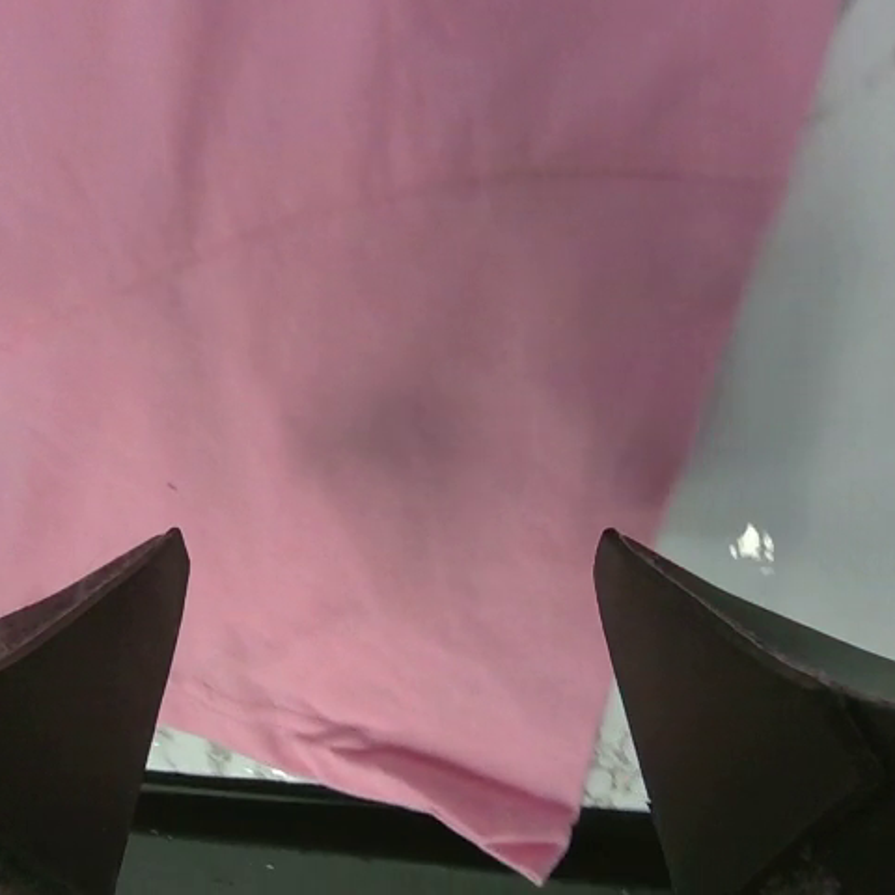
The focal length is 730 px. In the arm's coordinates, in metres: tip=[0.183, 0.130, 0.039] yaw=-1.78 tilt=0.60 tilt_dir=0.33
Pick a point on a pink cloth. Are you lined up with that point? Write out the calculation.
Pink cloth: pixel (353, 289)
Spot straight below the gripper: (427, 497)
Error right in the picture ≈ -0.016 m
Error up in the picture ≈ 0.048 m
Picture right, in the arm's axes = (cos(yaw), sin(yaw)) = (cos(-1.78), sin(-1.78)) = (-0.208, -0.978)
Picture up, in the arm's axes = (-sin(yaw), cos(yaw)) = (0.978, -0.208)
Move = error right × picture right + error up × picture up = -0.016 × (-0.208, -0.978) + 0.048 × (0.978, -0.208) = (0.050, 0.006) m
Target = tip + move = (0.183, 0.130) + (0.050, 0.006) = (0.233, 0.136) m
Distance to move = √(0.050² + 0.006²) = 0.050 m
Lined up (within 0.02 m)? 0.050 ≥ 0.02, so no
